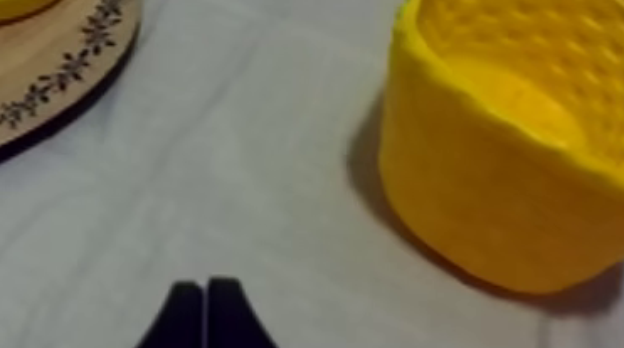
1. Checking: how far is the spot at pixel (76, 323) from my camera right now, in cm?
approx. 26.3 cm
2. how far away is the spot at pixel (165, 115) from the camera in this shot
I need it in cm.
approx. 35.5 cm
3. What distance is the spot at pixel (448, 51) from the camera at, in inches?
approx. 17.4 in
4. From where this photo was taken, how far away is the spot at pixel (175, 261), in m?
approx. 0.297 m
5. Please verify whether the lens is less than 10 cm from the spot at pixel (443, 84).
no
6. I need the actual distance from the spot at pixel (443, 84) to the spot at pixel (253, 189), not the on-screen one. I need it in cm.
approx. 12.0 cm
